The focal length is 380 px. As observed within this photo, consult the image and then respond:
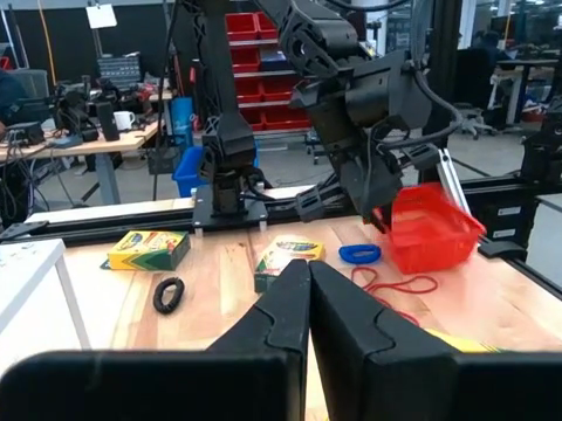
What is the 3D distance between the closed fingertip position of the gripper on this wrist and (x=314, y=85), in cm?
34.9

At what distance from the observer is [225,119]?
0.579m

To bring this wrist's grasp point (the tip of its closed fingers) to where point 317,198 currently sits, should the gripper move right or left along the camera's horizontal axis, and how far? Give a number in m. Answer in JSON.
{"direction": "right", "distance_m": 0.038}

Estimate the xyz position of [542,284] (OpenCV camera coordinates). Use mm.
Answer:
(313, 89, 454)

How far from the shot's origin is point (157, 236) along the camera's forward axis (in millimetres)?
574

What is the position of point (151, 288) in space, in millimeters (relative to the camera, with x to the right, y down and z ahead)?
(-170, 102, 493)

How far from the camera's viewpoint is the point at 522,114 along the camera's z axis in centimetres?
383.0

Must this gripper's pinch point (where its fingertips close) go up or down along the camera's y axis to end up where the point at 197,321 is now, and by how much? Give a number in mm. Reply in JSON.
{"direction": "down", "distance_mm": 105}

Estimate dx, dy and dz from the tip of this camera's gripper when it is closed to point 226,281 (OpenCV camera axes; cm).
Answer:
(-8.0, 7.3, 38.9)

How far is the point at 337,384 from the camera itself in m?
0.075

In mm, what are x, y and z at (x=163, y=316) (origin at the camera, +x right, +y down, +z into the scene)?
(-137, 123, 437)

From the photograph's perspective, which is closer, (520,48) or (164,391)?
(164,391)

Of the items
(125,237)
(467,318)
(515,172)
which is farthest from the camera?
(515,172)

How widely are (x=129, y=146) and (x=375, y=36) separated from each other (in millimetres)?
2851

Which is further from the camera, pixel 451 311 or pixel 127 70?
pixel 127 70

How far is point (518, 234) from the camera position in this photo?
0.722 m

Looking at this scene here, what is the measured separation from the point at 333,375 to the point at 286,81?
3.832 meters

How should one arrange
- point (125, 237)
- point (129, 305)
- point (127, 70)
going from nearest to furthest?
point (129, 305) < point (125, 237) < point (127, 70)

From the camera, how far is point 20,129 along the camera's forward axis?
5.946ft

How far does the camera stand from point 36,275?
0.275 meters

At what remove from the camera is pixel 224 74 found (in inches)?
22.39

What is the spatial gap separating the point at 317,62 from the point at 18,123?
2256 millimetres

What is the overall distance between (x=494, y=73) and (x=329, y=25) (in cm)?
403.9

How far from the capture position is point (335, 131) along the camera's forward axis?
0.425 meters

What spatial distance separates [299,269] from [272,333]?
0.035 meters

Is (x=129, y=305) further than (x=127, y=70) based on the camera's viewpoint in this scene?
No

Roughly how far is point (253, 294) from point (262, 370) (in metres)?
0.446
